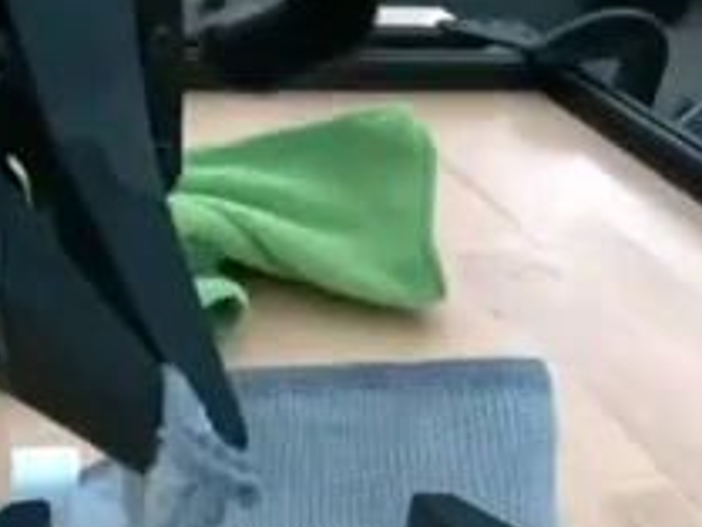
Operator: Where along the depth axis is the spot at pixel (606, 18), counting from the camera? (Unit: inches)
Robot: ~29.2 in
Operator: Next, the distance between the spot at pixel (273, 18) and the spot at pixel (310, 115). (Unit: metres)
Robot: ~0.417 m
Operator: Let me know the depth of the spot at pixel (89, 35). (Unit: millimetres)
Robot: ~159 mm
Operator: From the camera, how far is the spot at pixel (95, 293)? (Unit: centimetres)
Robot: ~14.3 cm
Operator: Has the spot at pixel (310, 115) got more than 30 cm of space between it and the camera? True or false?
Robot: true
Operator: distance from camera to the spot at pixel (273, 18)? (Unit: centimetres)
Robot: ~22.7 cm
